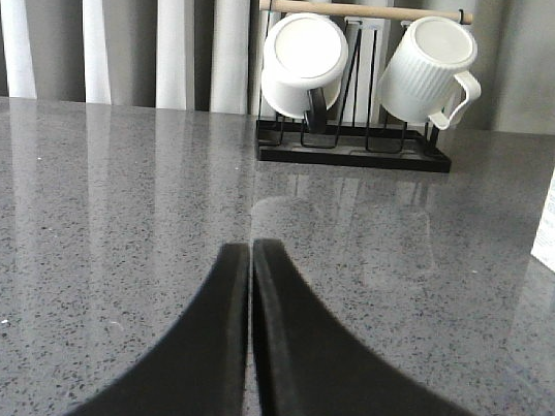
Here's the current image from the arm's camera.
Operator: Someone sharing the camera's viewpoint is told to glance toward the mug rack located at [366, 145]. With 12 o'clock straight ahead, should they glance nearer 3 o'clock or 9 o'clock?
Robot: 3 o'clock
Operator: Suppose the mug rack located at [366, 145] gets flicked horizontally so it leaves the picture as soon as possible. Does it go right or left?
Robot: right
